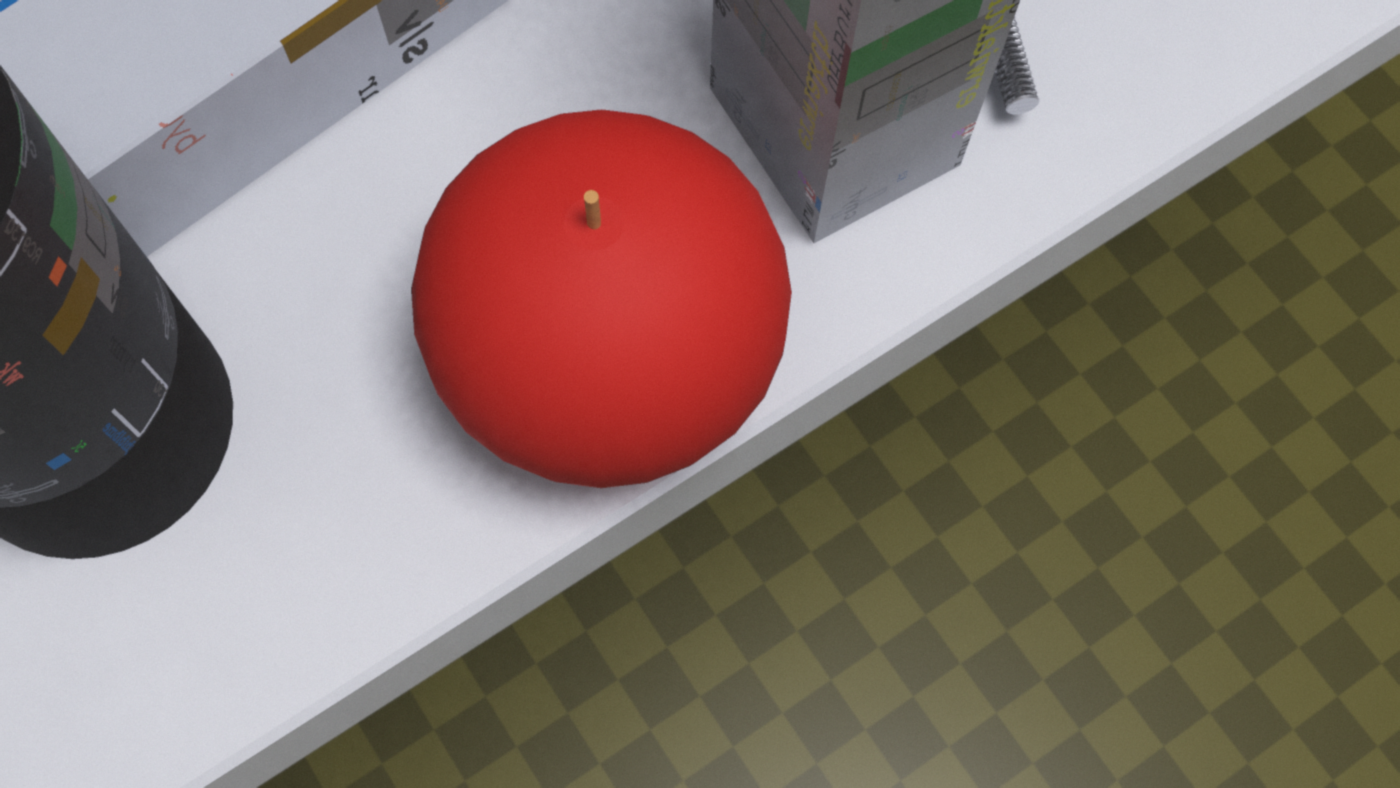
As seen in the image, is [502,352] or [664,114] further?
[664,114]

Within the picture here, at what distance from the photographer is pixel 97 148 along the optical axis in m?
0.312

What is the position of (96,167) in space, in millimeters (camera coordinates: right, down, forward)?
(-121, -45, 310)

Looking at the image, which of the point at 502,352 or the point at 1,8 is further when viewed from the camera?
the point at 1,8

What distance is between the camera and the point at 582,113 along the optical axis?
0.968 ft

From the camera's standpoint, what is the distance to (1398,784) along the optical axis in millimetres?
908

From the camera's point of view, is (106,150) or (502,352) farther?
(106,150)

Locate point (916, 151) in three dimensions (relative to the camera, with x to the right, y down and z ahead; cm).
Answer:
(4.7, -5.2, 33.3)

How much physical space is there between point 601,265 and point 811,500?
0.701 metres

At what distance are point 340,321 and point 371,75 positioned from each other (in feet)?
0.190

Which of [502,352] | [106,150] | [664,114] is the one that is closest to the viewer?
[502,352]

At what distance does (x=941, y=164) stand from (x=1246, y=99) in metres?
0.078

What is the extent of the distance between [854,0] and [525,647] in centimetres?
71.4

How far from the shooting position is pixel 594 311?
0.271m

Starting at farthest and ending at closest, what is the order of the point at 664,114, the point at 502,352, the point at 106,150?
the point at 664,114 > the point at 106,150 > the point at 502,352

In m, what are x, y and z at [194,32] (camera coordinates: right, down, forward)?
(-0.105, -0.075, 0.321)

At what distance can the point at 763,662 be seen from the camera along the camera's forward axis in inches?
36.50

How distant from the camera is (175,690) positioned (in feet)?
1.028

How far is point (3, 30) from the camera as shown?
32.1 centimetres

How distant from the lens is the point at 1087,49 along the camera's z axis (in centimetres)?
36.8

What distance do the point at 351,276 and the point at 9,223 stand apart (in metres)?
0.123

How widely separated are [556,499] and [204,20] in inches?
4.88

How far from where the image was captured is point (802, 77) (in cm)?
30.3
